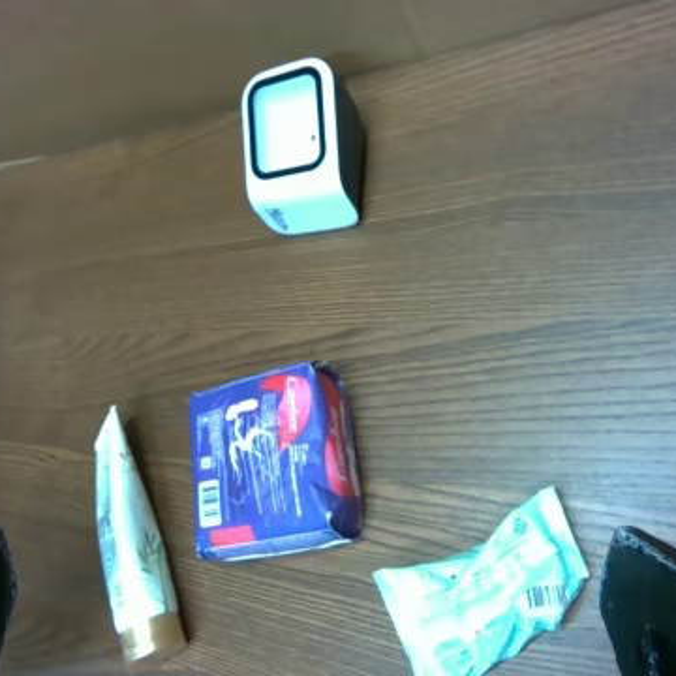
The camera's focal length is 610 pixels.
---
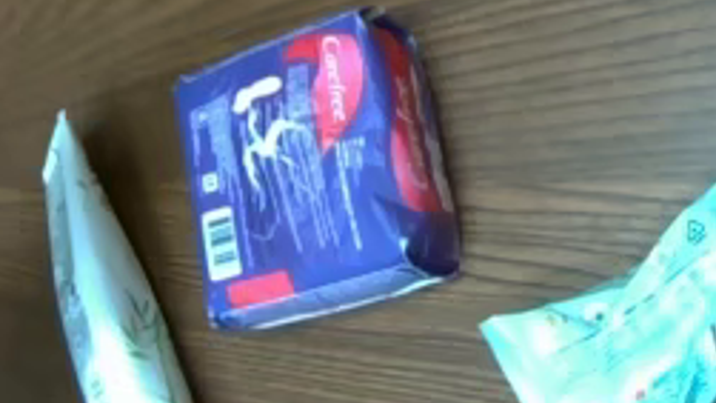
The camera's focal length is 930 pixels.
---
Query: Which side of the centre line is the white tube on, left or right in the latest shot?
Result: left
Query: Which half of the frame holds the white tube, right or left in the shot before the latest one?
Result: left
